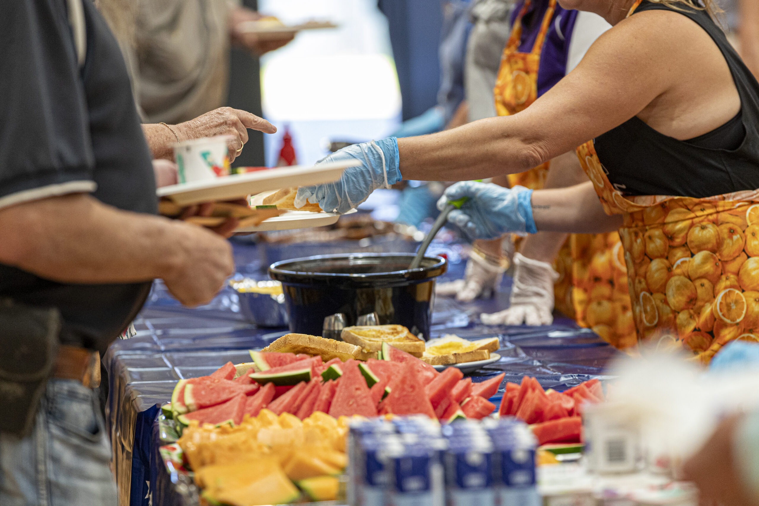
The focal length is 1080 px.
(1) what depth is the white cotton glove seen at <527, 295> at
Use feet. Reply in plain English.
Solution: About 7.0 ft from the camera.
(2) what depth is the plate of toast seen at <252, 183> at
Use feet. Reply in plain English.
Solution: About 3.9 ft from the camera.
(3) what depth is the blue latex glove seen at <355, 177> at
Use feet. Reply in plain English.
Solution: About 5.4 ft from the camera.
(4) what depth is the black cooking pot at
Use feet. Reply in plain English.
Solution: About 5.6 ft from the camera.
